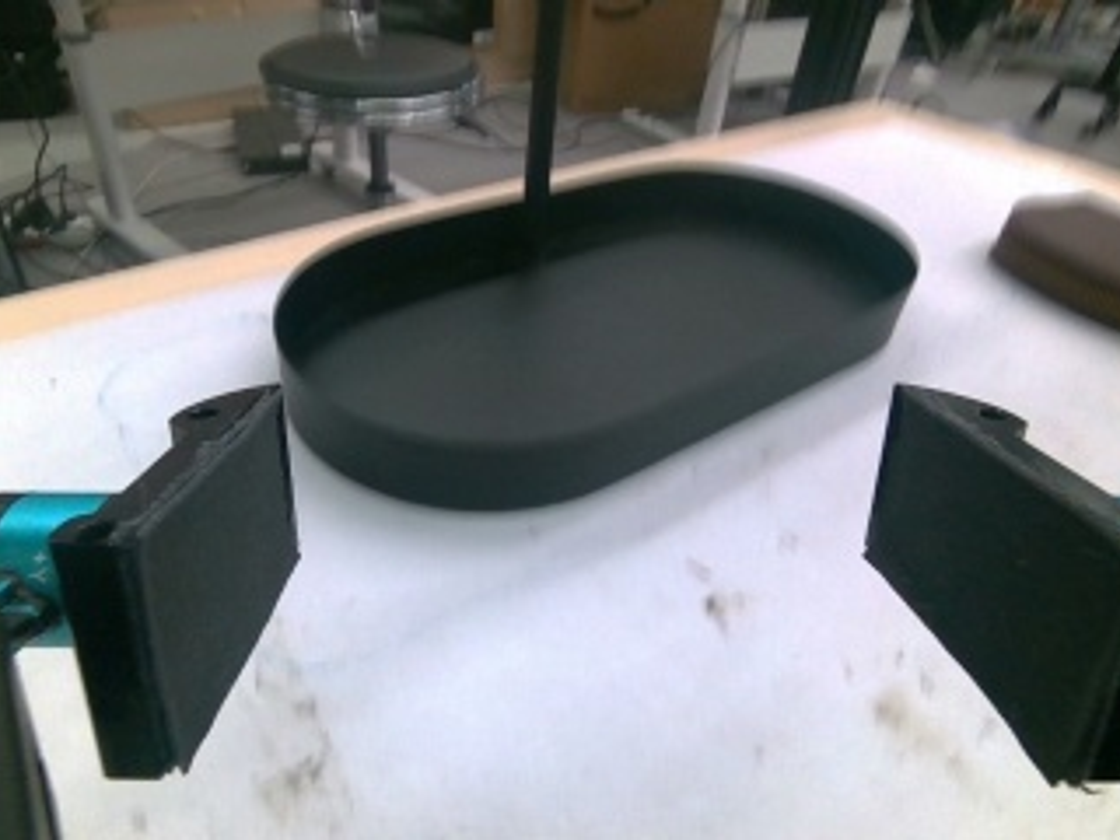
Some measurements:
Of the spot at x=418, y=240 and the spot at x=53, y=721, the spot at x=53, y=721 is lower.
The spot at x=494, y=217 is 3 cm above the work surface.
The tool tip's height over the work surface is 10 cm.
